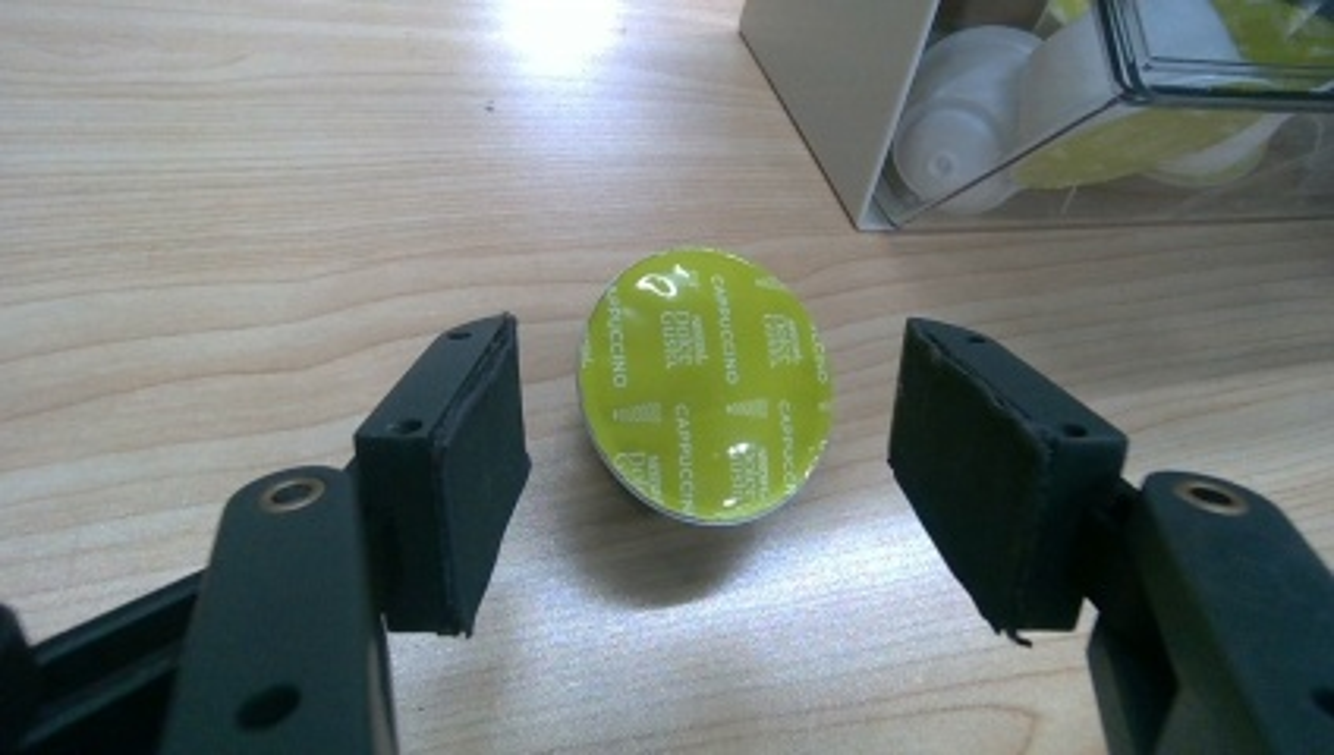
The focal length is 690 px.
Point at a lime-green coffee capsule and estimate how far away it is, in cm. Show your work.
Position in the image: (706, 385)
Edge pixels: (706, 250), (706, 523)
Size in pixels = 523 - 250 = 273 px
Real size: about 5.3 cm
Depth = focal length * real size / size in pixels = 690 * 5.3 / 273 = 13.4 cm
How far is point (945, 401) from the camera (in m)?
0.10
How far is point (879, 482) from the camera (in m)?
0.17
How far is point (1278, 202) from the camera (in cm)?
26.1
